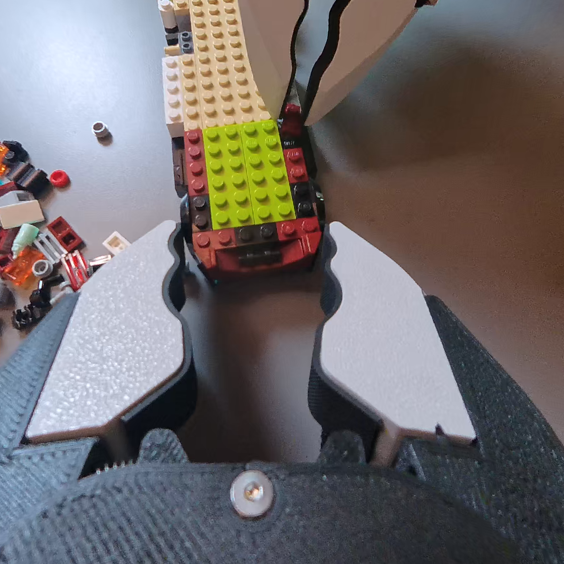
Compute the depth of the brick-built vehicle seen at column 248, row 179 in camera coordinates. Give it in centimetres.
It's about 14.1 centimeters away.
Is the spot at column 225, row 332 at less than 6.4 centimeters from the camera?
No.
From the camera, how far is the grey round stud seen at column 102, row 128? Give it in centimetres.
Roughly 16.3 centimeters from the viewpoint.
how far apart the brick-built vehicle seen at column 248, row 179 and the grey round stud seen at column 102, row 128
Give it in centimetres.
Looks like 8.5 centimeters.
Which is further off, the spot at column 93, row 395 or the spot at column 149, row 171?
The spot at column 149, row 171 is deeper.
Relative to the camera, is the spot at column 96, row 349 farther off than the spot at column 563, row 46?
No.
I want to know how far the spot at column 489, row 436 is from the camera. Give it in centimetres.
6.7 centimeters or so.
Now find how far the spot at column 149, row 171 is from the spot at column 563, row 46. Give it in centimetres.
~23.4 centimeters
